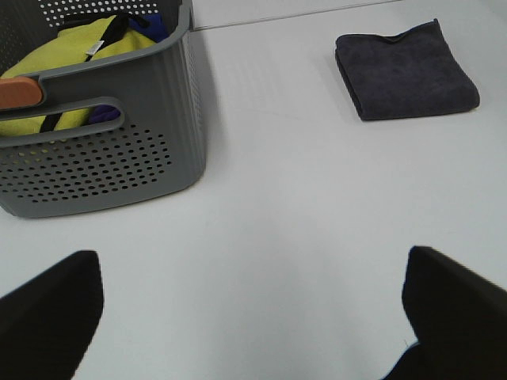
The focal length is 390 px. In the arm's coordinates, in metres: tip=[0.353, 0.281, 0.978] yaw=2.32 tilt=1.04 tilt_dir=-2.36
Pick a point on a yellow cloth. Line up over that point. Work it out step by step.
Yellow cloth: pixel (86, 46)
Going straight down, the gripper lands: below the picture
Gap right in the picture ≈ -0.200 m
Gap up in the picture ≈ 0.358 m
Picture right, in the arm's axes = (cos(yaw), sin(yaw)) = (cos(2.32), sin(2.32)) = (-0.681, 0.732)
Picture up, in the arm's axes = (-sin(yaw), cos(yaw)) = (-0.732, -0.681)
Move = gap right · picture right + gap up · picture up = -0.200 · (-0.681, 0.732) + 0.358 · (-0.732, -0.681) = (-0.126, -0.390) m
Target = tip + move = (0.353, 0.281) + (-0.126, -0.390) = (0.227, -0.109) m
Distance to move = √((-0.126)² + (-0.390)²) = 0.410 m
Lined up already (within 0.02 m)? 0.410 ≥ 0.02, so no
